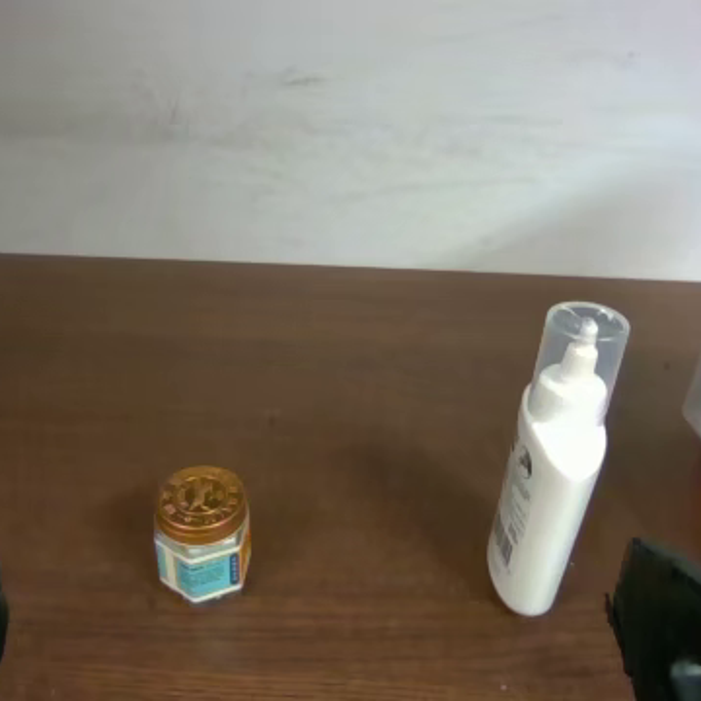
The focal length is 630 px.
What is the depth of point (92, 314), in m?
0.533
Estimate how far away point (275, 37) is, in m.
0.536
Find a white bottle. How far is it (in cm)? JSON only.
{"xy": [561, 441], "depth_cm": 23.9}
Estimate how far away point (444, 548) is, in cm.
32.2
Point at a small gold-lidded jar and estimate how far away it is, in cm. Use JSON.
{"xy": [203, 544], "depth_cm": 26.7}
